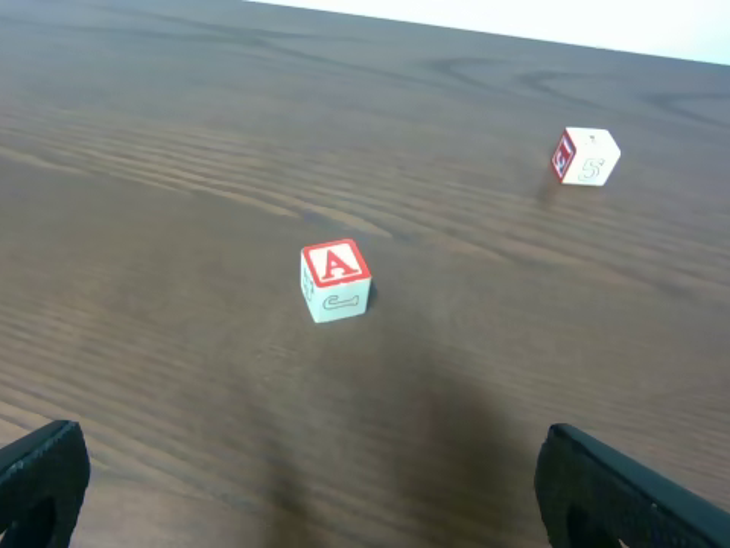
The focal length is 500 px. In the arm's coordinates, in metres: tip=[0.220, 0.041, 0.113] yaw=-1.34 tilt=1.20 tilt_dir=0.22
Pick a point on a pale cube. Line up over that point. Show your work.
Pale cube: pixel (586, 156)
Spot straight below the gripper: below the image
Offset right in the image ≈ 0.192 m
Offset up in the image ≈ 0.250 m
Image right, in the arm's axes = (cos(yaw), sin(yaw)) = (cos(-1.34), sin(-1.34)) = (0.229, -0.973)
Image up, in the arm's axes = (-sin(yaw), cos(yaw)) = (0.973, 0.229)
Move = offset right × image right + offset up × image up = 0.192 × (0.229, -0.973) + 0.250 × (0.973, 0.229) = (0.287, -0.130) m
Target = tip + move = (0.220, 0.041) + (0.287, -0.130) = (0.507, -0.089) m
Distance to move = √(0.287² + (-0.130)²) = 0.315 m
Already lined up (within 0.02 m)? 0.315 ≥ 0.02, so no
